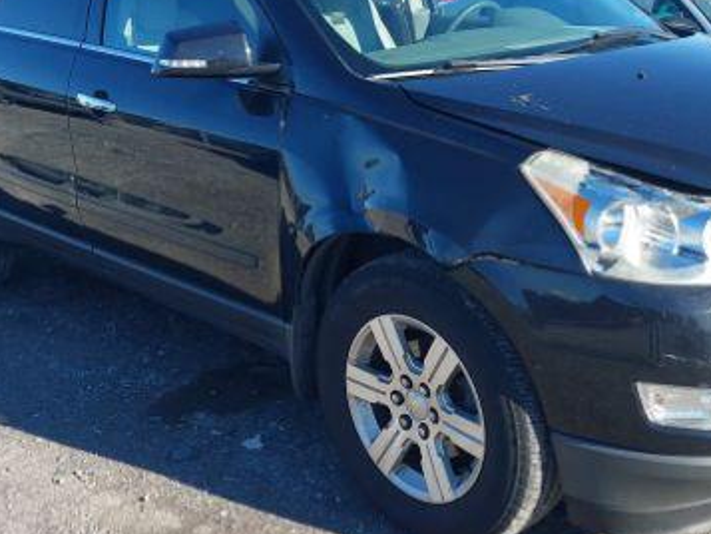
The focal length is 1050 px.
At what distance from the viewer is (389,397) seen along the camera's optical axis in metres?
3.04

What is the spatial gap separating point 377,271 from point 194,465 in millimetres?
1120

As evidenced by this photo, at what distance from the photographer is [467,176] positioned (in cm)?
271

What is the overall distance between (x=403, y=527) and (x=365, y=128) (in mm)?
1173

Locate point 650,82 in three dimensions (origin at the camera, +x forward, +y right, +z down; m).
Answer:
(3.06, 0.88, -0.55)

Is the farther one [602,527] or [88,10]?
[88,10]

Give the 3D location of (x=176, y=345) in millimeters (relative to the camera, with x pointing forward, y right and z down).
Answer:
(4614, -779, 341)

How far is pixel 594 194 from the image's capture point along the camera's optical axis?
8.33ft

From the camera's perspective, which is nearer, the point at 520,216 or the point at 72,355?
the point at 520,216

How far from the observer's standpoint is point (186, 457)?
3670 millimetres

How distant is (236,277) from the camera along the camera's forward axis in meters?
3.57

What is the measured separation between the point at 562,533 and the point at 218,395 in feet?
5.06

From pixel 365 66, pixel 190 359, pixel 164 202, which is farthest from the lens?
pixel 190 359

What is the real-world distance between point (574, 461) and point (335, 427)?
89cm

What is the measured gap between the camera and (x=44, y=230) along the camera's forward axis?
4.51 m

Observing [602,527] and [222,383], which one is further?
[222,383]

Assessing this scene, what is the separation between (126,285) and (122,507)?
41.4 inches

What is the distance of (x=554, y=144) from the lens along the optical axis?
8.71 feet

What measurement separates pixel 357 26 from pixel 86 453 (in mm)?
1752

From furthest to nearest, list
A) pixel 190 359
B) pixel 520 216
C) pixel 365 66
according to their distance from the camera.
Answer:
pixel 190 359 > pixel 365 66 > pixel 520 216

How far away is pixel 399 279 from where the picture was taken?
113 inches

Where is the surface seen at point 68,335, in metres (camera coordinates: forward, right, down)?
(4.79, -1.29, 0.31)

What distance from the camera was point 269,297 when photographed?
3448 millimetres
